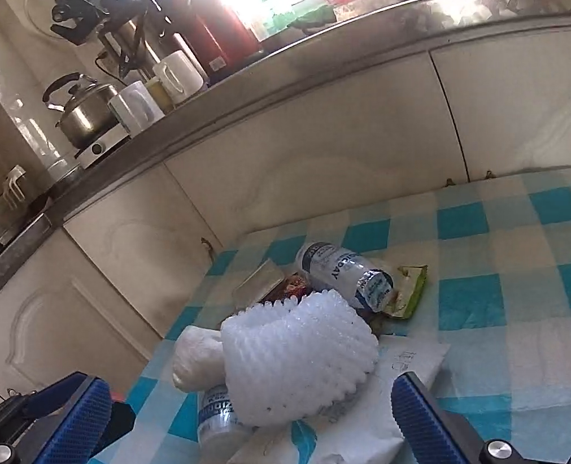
Input: Is the surface at column 528, row 375 in excess of 10cm from the lens? Reply YES or NO.
Output: YES
Input: From where this photo was taken, how far away is the surface at column 453, row 293? Measure in cm.
Output: Around 26.2cm
Input: Next, the distance between the surface at column 83, row 27 and the surface at column 528, row 375. Measure in cm.
Output: Around 128.1cm
Input: I need to know which is nearer the camera, the surface at column 535, row 286 or the surface at column 201, row 147.
Output: The surface at column 535, row 286
Input: What's the distance to the surface at column 208, row 217 from the camera position? Measure in cm.
Output: Around 55.7cm
Input: Looking at this photo, is the surface at column 489, row 310 or the surface at column 83, row 27 farther from where the picture was taken?
Output: The surface at column 83, row 27
Input: How far is the surface at column 208, row 217 located from the surface at column 489, row 310? Measure in cm.
Output: Around 44.0cm
